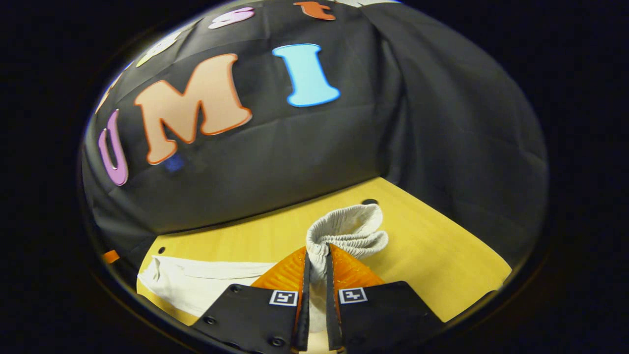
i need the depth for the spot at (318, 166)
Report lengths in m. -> 0.495 m
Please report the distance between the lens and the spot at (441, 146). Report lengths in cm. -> 49.0 cm
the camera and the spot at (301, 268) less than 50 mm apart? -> no
